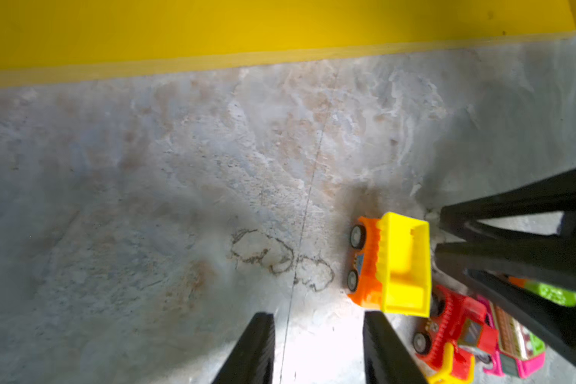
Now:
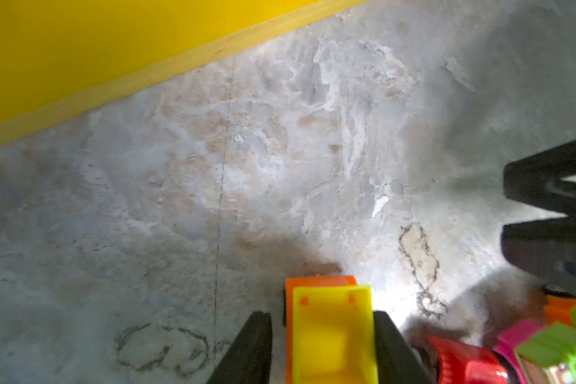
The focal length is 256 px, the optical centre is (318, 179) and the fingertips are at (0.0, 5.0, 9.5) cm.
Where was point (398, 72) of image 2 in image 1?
[438, 104]
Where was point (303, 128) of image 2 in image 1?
[375, 123]
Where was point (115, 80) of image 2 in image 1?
[269, 52]
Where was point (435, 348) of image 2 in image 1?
[442, 292]
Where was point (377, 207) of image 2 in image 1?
[413, 190]
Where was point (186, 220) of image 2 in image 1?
[293, 163]
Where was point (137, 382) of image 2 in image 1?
[242, 270]
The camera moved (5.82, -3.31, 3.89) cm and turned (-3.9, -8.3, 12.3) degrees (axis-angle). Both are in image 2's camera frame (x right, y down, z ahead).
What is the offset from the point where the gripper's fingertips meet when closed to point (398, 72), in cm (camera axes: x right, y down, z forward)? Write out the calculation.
In image 1: (438, 104)
Lens distortion: small
Without the rotation = (438, 104) rotated by (3.9, 8.3, -12.3) degrees = (467, 47)
Shift in x = 467 - 398 = 69 px
Pixels from centre = 467 - 318 = 149 px
Depth = (focal length * move right - pixels from centre * move ahead) / shift = (256 * 5.82 - 149 * 3.89) / 69 = (1489.92 - 579.61) / 69 = 910.31 / 69 = 13.2 cm
Right of the camera ≈ 4.2 cm
Down from the camera ≈ -5.2 cm
From the fingertips = (right, down, depth) - fingertips = (4.2, -5.2, 13.2) - (0.0, 5.0, 9.5) = (4.2, -10.2, 3.7) cm
If I closed now, would that point be between the fingertips? no
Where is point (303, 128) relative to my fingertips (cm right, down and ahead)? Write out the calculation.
In image 1: (375, 123)
Lens distortion: small
Without the rotation = (375, 123) rotated by (3.9, 8.3, -12.3) degrees = (400, 86)
Shift in x = 400 - 303 = 97 px
Pixels from centre = 400 - 318 = 82 px
Depth = (focal length * move right - pixels from centre * move ahead) / shift = (256 * 5.82 - 82 * 3.89) / 97 = (1489.92 - 318.98) / 97 = 1170.94 / 97 = 12.1 cm
Right of the camera ≈ -0.7 cm
Down from the camera ≈ -2.2 cm
From the fingertips = (right, down, depth) - fingertips = (-0.7, -2.2, 12.1) - (0.0, 5.0, 9.5) = (-0.7, -7.2, 2.6) cm
If I closed now, would that point be between the fingertips? no
